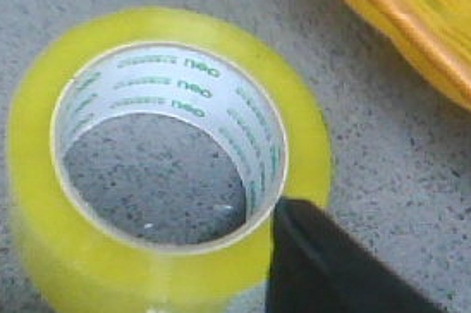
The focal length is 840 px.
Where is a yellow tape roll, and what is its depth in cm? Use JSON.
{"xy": [186, 66], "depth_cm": 32.4}
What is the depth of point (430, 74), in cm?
32.4
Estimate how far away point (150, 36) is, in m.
0.32
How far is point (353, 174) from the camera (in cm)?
34.6
